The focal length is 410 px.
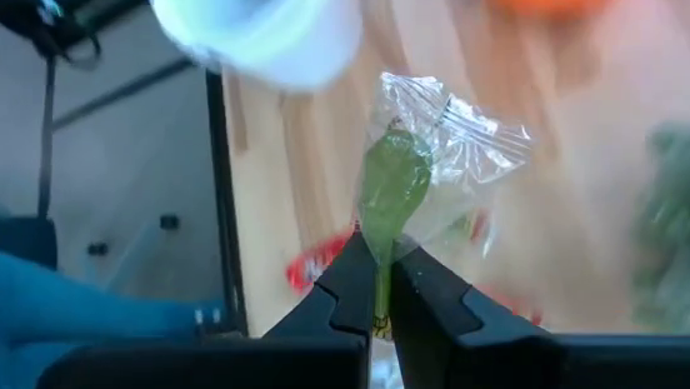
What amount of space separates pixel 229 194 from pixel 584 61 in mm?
312

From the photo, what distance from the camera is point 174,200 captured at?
1.57m

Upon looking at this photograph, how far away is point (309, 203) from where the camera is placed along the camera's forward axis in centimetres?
35.0

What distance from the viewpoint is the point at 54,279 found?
811 millimetres

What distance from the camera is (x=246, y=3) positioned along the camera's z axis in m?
0.38

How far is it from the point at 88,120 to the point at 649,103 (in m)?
2.20

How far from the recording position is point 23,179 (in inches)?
80.73

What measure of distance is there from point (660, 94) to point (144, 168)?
175.9cm

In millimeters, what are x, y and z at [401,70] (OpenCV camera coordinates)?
(48, -104, 338)

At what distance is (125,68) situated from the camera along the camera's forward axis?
6.161ft

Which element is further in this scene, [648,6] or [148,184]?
[148,184]

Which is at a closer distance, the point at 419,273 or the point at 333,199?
the point at 419,273

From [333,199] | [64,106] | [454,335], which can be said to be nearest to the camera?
[454,335]

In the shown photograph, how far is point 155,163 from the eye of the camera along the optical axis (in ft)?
5.43

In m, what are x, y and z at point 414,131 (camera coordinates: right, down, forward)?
(0.016, -0.015, 0.096)

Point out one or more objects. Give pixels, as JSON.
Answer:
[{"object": "clear wrapper", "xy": [393, 184]}]

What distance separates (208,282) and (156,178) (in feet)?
1.66

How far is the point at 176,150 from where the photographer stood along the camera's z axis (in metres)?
1.62
